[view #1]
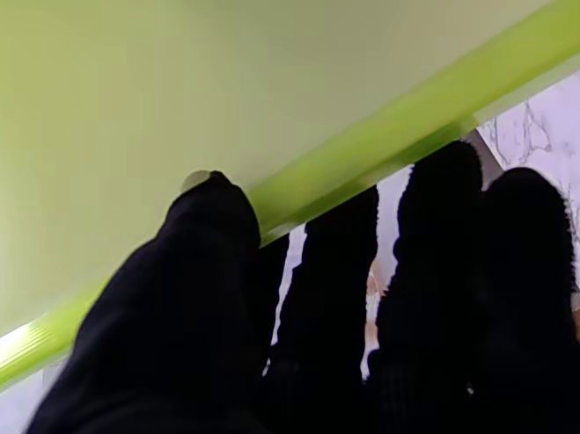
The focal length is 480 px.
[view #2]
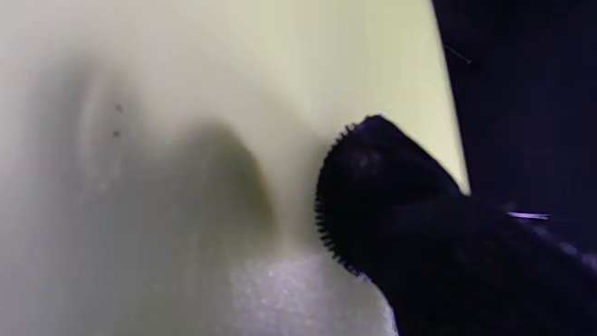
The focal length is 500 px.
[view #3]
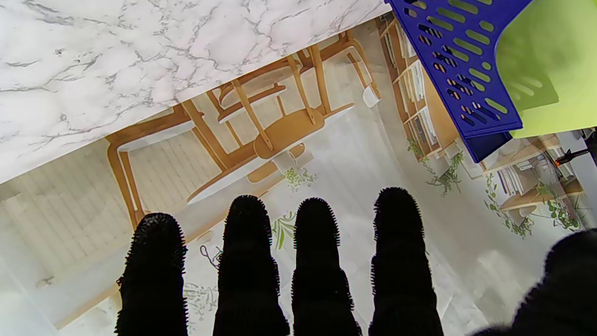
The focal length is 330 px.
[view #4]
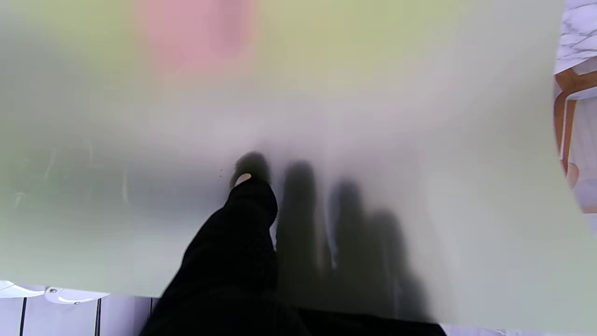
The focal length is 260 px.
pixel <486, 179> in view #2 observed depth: 246 cm.
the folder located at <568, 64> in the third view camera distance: 38 cm.
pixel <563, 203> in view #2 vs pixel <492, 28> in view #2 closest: Pixel <563, 203> in view #2.
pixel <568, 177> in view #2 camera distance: 219 cm.
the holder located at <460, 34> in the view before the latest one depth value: 41 cm.
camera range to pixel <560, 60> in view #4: 30 cm.
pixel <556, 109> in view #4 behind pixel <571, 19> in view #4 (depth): 17 cm.
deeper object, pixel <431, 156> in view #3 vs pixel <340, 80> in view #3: Pixel <431, 156> in view #3.
